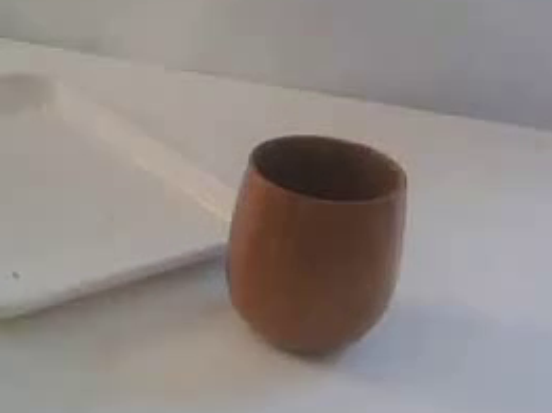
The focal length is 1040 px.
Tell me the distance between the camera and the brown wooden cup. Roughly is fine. 40 centimeters
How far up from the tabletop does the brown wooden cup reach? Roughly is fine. 8 centimeters
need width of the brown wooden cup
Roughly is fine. 7 centimeters
